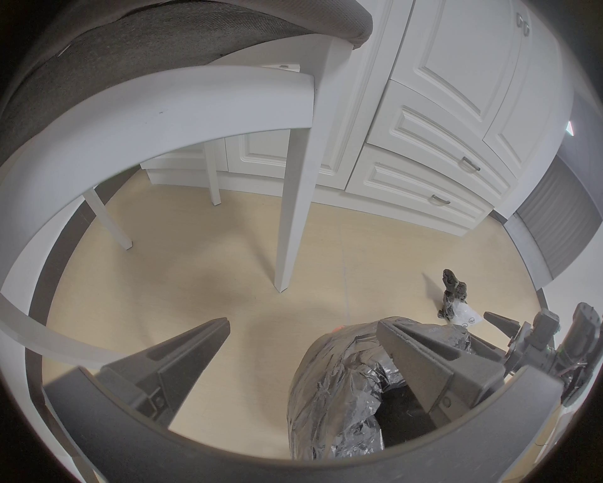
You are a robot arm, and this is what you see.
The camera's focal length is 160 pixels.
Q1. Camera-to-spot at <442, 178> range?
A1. Approximately 44.4 cm

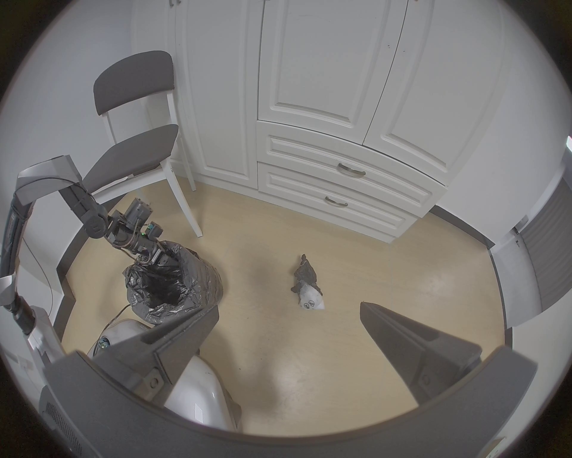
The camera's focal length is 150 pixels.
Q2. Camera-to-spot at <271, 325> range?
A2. Approximately 51.3 cm

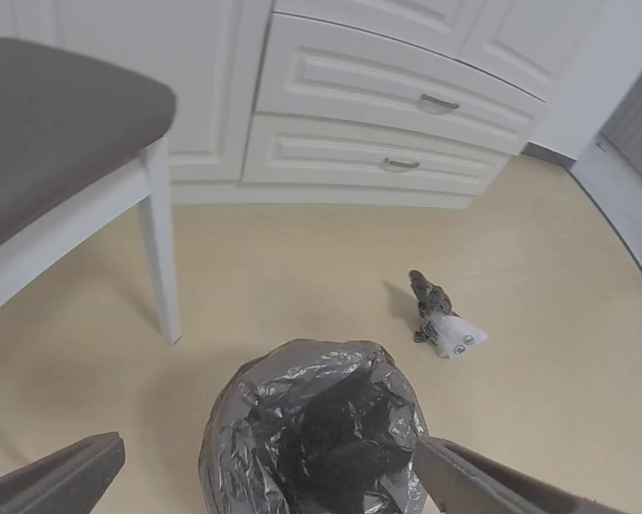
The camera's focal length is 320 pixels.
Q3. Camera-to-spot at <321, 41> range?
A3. Approximately 50.5 cm

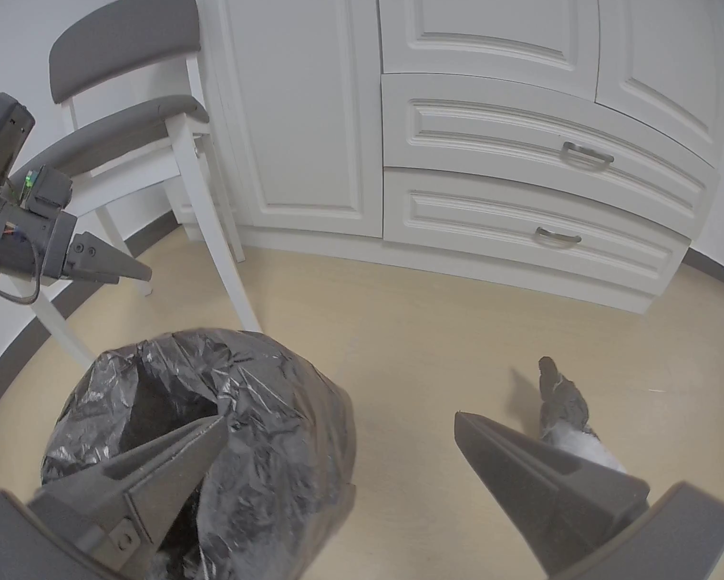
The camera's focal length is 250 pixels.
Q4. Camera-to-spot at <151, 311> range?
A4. Approximately 54.7 cm

